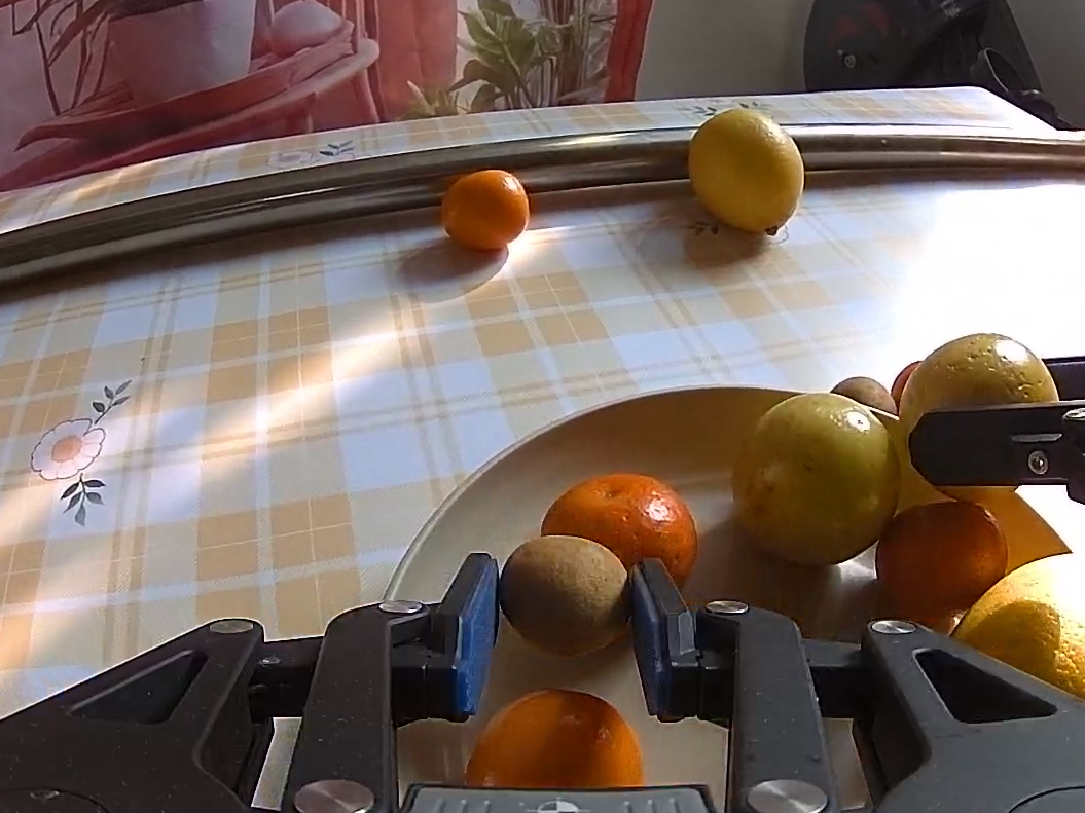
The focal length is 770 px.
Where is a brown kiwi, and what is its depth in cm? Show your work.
Pixel: (565, 593)
Edges: (564, 536), (564, 657)
Size in pixels = 657 - 536 = 121 px
Actual size ≈ 2.4 cm
Depth = focal length × actual size / size in pixels = 770 × 2.4 / 121 = 15.3 cm
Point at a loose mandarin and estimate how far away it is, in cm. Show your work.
Pixel: (484, 208)
Edges: (440, 211), (530, 211)
Size in pixels = 530 - 440 = 90 px
Actual size ≈ 3.9 cm
Depth = focal length × actual size / size in pixels = 770 × 3.9 / 90 = 33.4 cm
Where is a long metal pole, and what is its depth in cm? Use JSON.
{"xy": [164, 211], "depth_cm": 32.0}
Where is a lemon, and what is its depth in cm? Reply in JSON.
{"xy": [747, 170], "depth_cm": 33.5}
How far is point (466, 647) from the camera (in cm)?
10.7
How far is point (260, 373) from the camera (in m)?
0.272
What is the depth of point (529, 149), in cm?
36.2
